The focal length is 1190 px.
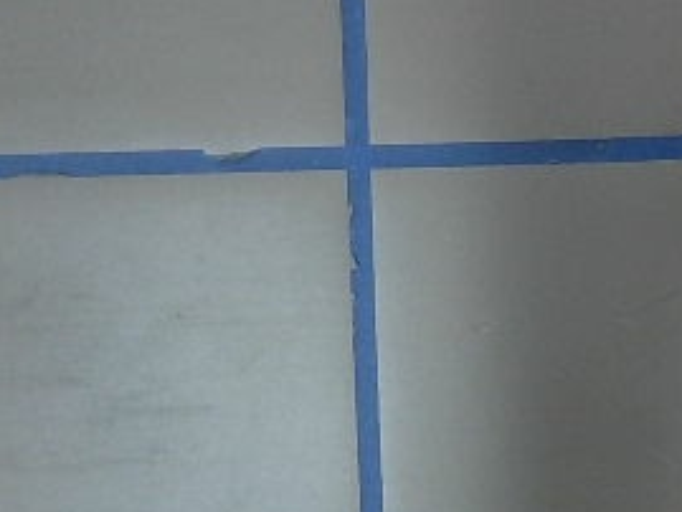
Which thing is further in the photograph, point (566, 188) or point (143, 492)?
point (143, 492)

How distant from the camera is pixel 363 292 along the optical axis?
0.50m

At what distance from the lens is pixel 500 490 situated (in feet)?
1.64

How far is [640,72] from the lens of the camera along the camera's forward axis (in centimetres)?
47.7

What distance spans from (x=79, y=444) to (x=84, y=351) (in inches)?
1.61

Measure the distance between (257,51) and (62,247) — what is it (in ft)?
0.38

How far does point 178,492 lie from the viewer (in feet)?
1.69

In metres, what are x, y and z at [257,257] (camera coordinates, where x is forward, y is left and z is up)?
(0.502, 0.034, -0.001)

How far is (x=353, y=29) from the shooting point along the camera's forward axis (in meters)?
0.49

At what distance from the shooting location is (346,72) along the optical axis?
0.49 metres

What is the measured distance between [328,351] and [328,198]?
2.51 inches

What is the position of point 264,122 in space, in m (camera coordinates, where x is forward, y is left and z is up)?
(0.497, 0.030, 0.054)

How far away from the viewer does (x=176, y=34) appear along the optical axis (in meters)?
0.50

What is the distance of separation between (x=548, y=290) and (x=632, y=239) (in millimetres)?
41

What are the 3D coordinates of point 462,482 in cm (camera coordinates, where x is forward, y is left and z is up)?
(50.1, -5.2, -9.7)

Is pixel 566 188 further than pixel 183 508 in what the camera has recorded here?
No

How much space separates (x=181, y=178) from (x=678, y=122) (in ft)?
0.67

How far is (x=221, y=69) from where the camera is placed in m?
0.50

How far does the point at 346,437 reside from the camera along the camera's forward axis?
0.51m

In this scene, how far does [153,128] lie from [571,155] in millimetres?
171
